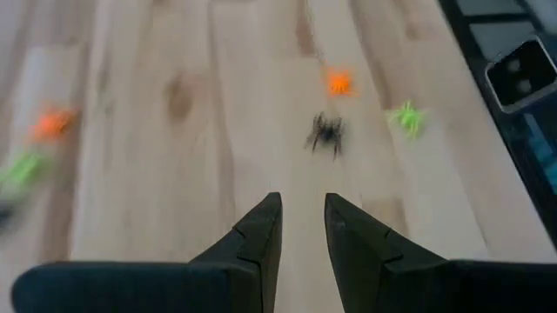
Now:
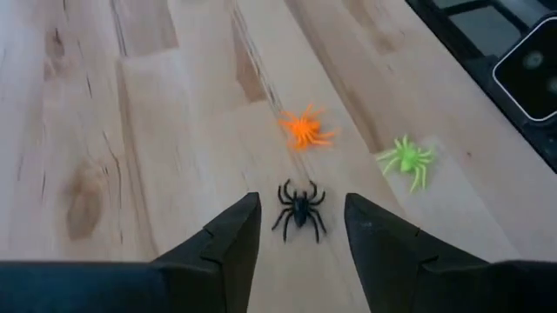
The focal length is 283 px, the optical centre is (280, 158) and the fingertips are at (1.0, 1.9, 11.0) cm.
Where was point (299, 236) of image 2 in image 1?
[323, 154]
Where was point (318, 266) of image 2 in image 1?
[331, 174]
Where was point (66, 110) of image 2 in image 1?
[169, 32]
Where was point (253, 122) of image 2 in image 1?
[303, 68]
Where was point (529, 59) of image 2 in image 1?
[512, 65]
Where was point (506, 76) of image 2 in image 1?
[494, 75]
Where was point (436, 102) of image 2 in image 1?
[438, 83]
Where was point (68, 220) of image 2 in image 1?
[168, 110]
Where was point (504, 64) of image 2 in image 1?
[495, 66]
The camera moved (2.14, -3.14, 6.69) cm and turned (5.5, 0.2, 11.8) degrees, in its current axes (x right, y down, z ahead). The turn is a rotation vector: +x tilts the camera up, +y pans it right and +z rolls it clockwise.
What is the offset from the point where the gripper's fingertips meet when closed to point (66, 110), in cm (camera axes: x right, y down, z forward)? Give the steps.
In image 1: (169, 32)
Lens distortion: small
Without the rotation = (169, 32) rotated by (-5.5, -0.2, -11.8) degrees = (152, 87)
Shift in x = 152 - 66 = 86 px
Pixels from centre = 152 - 280 = -128 px
Depth = (focal length · move right - pixels from centre · move ahead) / shift = (283 · 2.14 - (-128) · 6.69) / 86 = (605.62 - (-856.32)) / 86 = 1461.94 / 86 = 17.0 cm
Right of the camera = (x - centre x) · depth / focal length = (66 - 280) · 17.0 / 283 = -12.9 cm
Down from the camera = (y - centre y) · depth / focal length = (110 - 158) · 17.0 / 283 = -2.9 cm
From the fingertips = (right, down, depth) - fingertips = (-12.9, -2.9, 17.0) - (1.0, 1.9, 11.0) = (-13.9, -4.8, 6.0) cm
Would closing now pinch that exact spot? no
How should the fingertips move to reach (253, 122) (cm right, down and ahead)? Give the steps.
In image 1: (303, 68)
Lens distortion: small
Without the rotation = (303, 68) rotated by (-5.5, -0.2, -11.8) degrees = (286, 94)
Shift in x = 286 - 253 = 33 px
Pixels from centre = 286 - 280 = 6 px
Depth = (focal length · move right - pixels from centre · move ahead) / shift = (283 · 2.14 - 6 · 6.69) / 33 = (605.62 - 40.14) / 33 = 565.48 / 33 = 17.1 cm
Right of the camera = (x - centre x) · depth / focal length = (253 - 280) · 17.1 / 283 = -1.6 cm
Down from the camera = (y - centre y) · depth / focal length = (122 - 158) · 17.1 / 283 = -2.2 cm
From the fingertips = (right, down, depth) - fingertips = (-1.6, -2.2, 17.1) - (1.0, 1.9, 11.0) = (-2.6, -4.1, 6.1) cm
Would closing now pinch that exact spot? no
